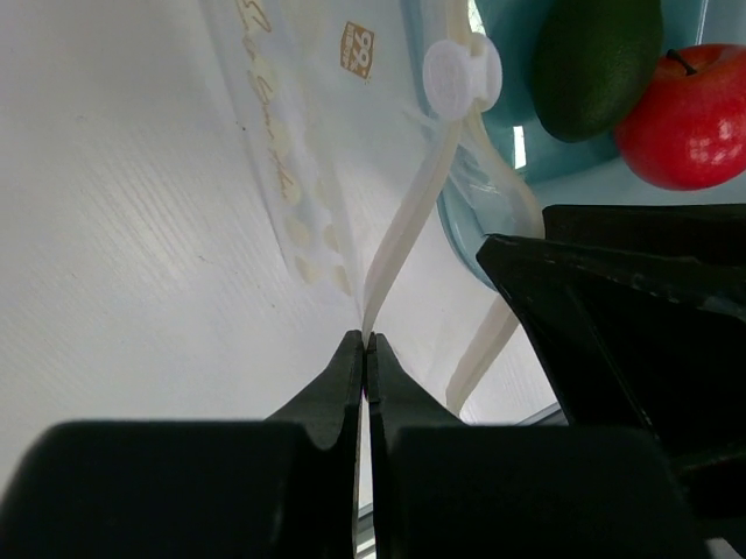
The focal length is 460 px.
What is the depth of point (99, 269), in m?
0.25
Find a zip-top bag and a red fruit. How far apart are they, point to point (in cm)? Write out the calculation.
Zip-top bag: at (293, 153), depth ≈ 25.1 cm
Red fruit: at (688, 117), depth ≈ 23.7 cm
Difference across the image ≈ 21.1 cm
Depth difference = 25.1 - 23.7 = 1.4 cm
Total distance = √(difference across the image² + depth difference²) = √(21.1² + 1.4²) = 21.1 cm
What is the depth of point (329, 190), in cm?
26.5
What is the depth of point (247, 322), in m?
0.29
